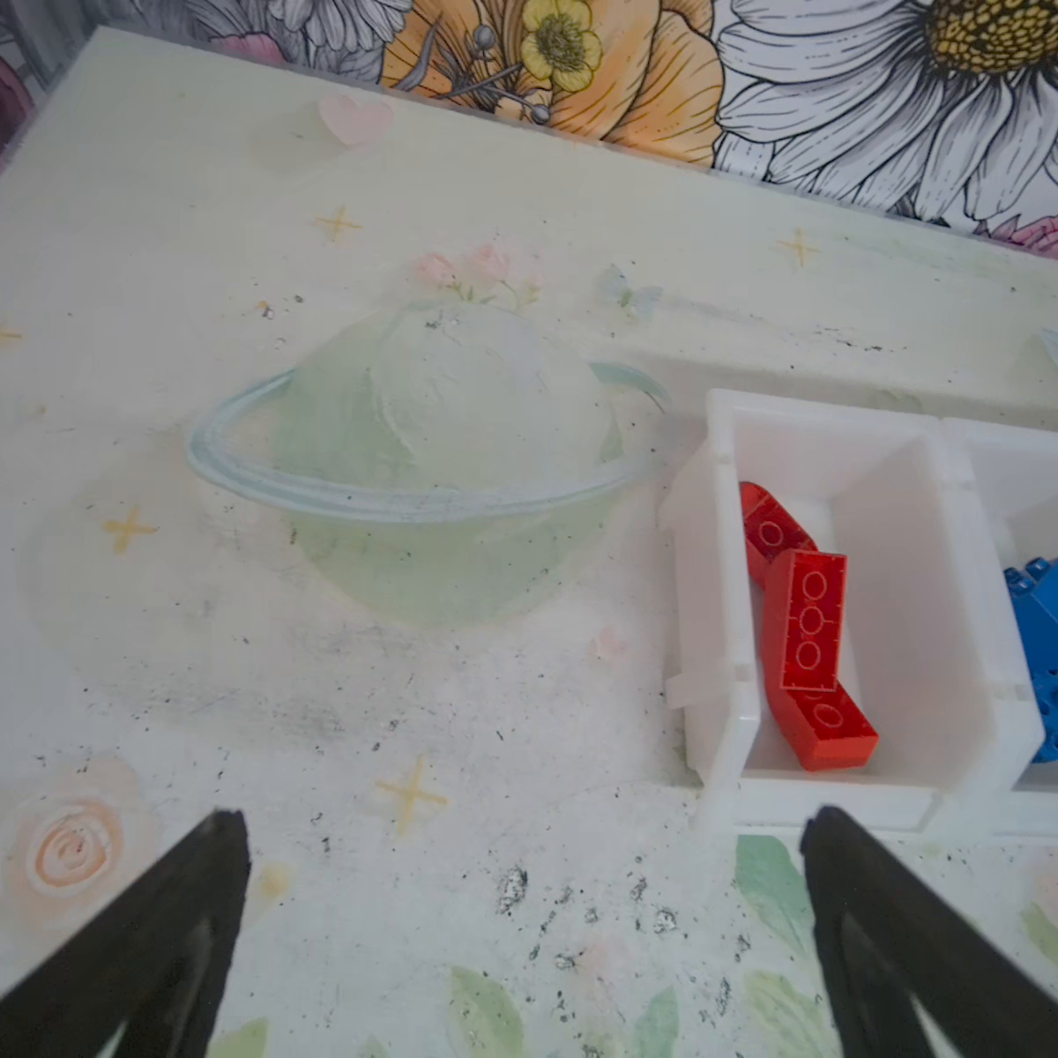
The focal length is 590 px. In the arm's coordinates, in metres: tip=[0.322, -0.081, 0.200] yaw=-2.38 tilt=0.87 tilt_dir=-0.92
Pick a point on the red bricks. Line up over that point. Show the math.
Red bricks: at (813, 642)
Going straight down, the gripper lands at: (478, 802)
Error right in the image: about 0.163 m
Error up in the image: about 0.067 m
Image right, in the arm's axes = (cos(yaw), sin(yaw)) = (cos(-2.38), sin(-2.38)) = (-0.724, -0.690)
Image up, in the arm's axes = (-sin(yaw), cos(yaw)) = (0.690, -0.724)
Move = error right * image right + error up * image up = 0.163 * (-0.724, -0.690) + 0.067 * (0.690, -0.724) = (-0.072, -0.161) m
Goal = tip + move = (0.322, -0.081) + (-0.072, -0.161) = (0.250, -0.242) m
Length of the move = sqrt((-0.072)^2 + (-0.161)^2) = 0.176 m
Already lined up (within 0.02 m)? 0.176 >= 0.02, so no
